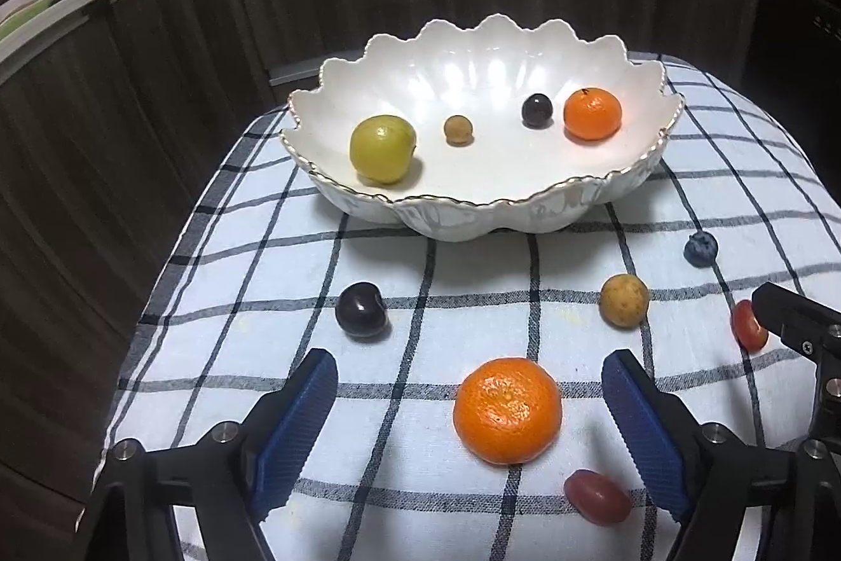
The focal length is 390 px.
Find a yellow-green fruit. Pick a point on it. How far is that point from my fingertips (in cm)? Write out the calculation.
Where the fingertips would meet: pixel (467, 350), depth ≈ 13.1 cm
Yellow-green fruit: pixel (383, 151), depth ≈ 24.3 cm
Forward = object depth − fingertip depth = 24.3 − 13.1 = 11.2 cm
Right of the fingertips ≈ -5.4 cm
Down from the fingertips ≈ -9.8 cm
Total distance = √(forward² + right² + down²) = √(11.2² + (-5.4)² + (-9.8)²) = 15.8 cm
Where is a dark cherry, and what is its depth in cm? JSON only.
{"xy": [536, 110], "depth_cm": 29.7}
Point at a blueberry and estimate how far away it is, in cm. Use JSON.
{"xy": [700, 249], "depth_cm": 20.4}
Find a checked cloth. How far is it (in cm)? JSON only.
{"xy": [409, 547], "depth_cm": 12.5}
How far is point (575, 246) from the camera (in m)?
0.231
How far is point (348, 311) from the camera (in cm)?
19.0
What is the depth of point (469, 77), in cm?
35.6
